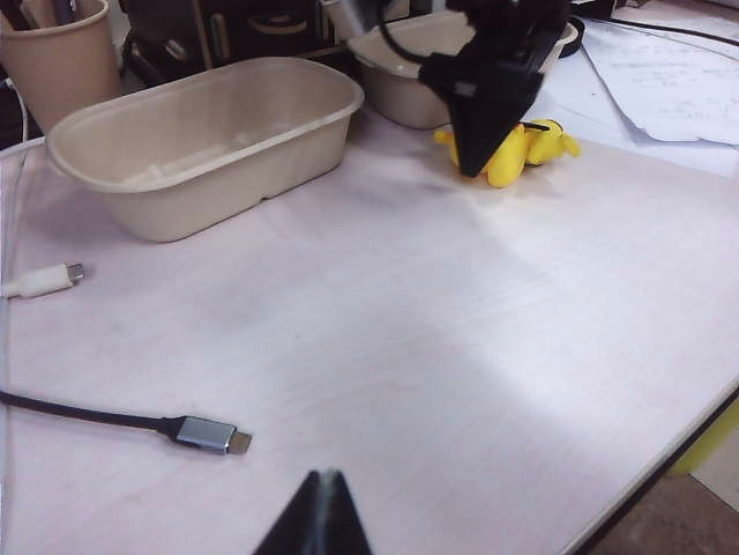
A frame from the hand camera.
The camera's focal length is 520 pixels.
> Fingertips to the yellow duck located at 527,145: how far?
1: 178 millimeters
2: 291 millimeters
2
